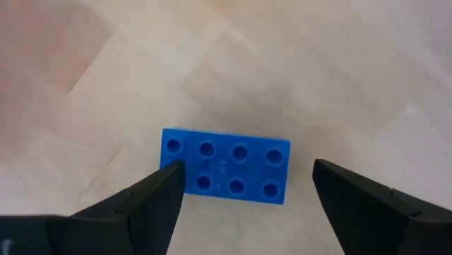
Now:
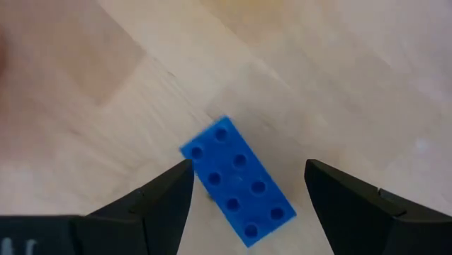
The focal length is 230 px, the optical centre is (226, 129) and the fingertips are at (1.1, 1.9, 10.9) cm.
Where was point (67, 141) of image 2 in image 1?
[39, 133]
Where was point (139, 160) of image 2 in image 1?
[116, 146]
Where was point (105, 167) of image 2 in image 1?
[81, 157]
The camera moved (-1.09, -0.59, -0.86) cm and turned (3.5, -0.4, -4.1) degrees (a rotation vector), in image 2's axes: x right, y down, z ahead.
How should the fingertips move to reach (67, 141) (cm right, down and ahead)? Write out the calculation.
Same point in image 1: (39, 133)
Lens distortion: small
Without the rotation = (39, 133) rotated by (-3.5, 0.4, 4.1) degrees = (41, 134)
Disparity in x = 41 - 67 = -26 px
Pixels from centre = 41 - 226 = -185 px
Depth = (focal length * move right - pixels from centre * move ahead) / disparity = (230 * (-1.09) - (-185) * (-0.86)) / (-26) = (-250.7 - 159.1) / (-26) = -409.8 / (-26) = 15.8 cm
Right of the camera ~ -11.1 cm
Down from the camera ~ 0.9 cm
From the fingertips = (right, down, depth) - fingertips = (-11.1, 0.9, 15.8) - (1.1, 1.9, 10.9) = (-12.2, -1.0, 4.9) cm
Is that point where the fingertips would close? no
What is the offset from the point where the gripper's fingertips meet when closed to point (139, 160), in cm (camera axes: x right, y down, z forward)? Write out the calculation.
Same point in image 1: (116, 146)
Lens distortion: small
Without the rotation = (116, 146) rotated by (-3.5, 0.4, 4.1) degrees = (116, 152)
Disparity in x = 116 - 139 = -23 px
Pixels from centre = 116 - 226 = -110 px
Depth = (focal length * move right - pixels from centre * move ahead) / disparity = (230 * (-1.09) - (-110) * (-0.86)) / (-23) = (-250.7 - 94.6) / (-23) = -345.3 / (-23) = 15.0 cm
Right of the camera = (x - centre x) * depth / focal length = (139 - 226) * 15.0 / 230 = -5.7 cm
Down from the camera = (y - centre y) * depth / focal length = (160 - 129) * 15.0 / 230 = 2.0 cm
From the fingertips = (right, down, depth) - fingertips = (-5.7, 2.0, 15.0) - (1.1, 1.9, 10.9) = (-6.8, 0.1, 4.1) cm
Is that point where the fingertips would close? no
